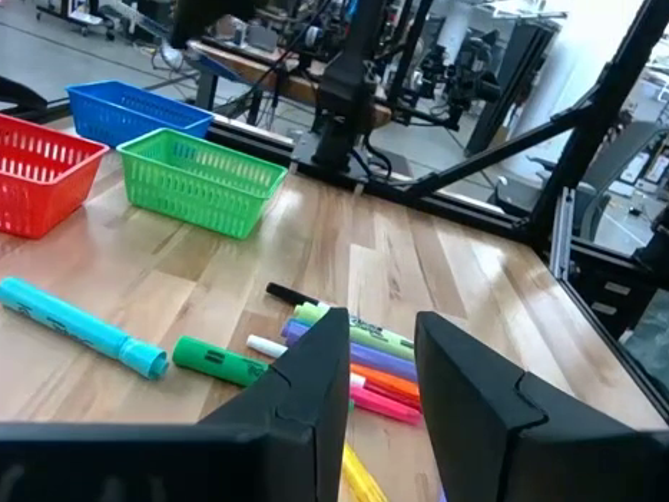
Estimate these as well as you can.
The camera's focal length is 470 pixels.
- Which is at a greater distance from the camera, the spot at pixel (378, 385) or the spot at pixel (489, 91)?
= spot at pixel (489, 91)
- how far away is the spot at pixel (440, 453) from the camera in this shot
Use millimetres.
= 86
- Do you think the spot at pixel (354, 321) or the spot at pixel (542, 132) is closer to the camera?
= spot at pixel (354, 321)
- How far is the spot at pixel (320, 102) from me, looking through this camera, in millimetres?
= 703
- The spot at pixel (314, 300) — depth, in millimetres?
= 424
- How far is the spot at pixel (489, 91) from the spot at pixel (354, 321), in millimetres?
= 2049
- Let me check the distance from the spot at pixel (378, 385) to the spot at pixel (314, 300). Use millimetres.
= 113
